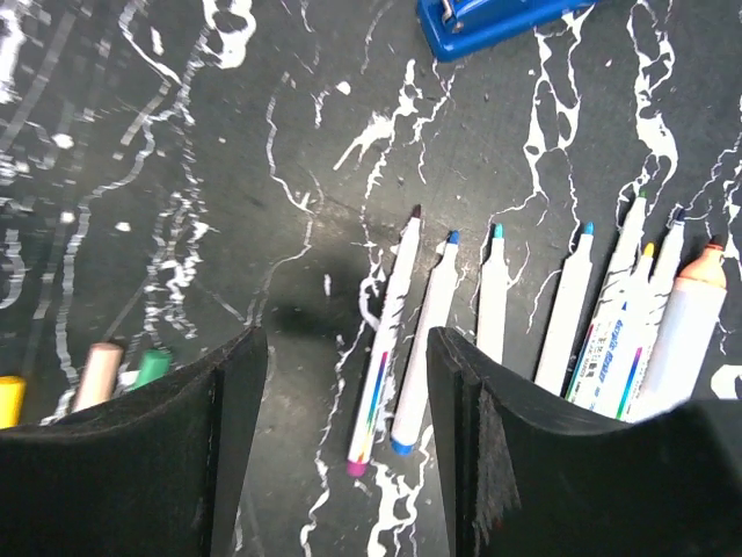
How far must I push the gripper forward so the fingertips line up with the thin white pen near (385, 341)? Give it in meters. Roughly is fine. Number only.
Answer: 0.04
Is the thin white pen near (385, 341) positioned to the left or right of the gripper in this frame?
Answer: right
